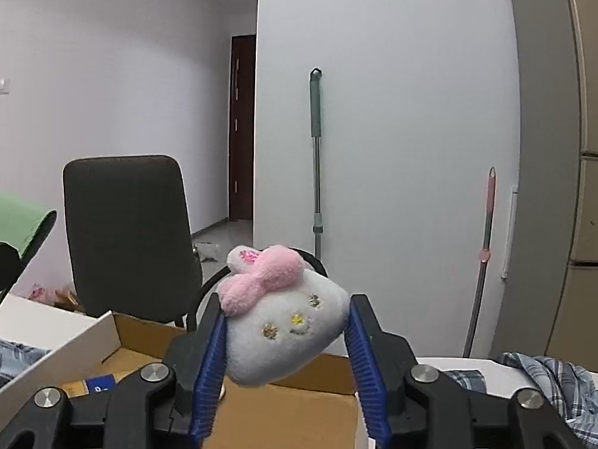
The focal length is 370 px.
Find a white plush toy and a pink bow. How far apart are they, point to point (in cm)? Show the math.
White plush toy: pixel (284, 312), depth: about 10.3 cm
Pink bow: pixel (277, 269), depth: about 10.7 cm
Difference across the image: about 1.2 cm
Depth difference = 10.7 - 10.3 = 0.4 cm
Total distance = sqrt(difference across the image^2 + depth difference^2) = sqrt(1.2^2 + 0.4^2) = 1.3 cm
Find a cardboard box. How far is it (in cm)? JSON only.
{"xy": [303, 420], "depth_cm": 24.2}
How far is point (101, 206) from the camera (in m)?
0.912
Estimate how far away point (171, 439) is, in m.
0.063
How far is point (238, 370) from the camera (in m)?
0.100
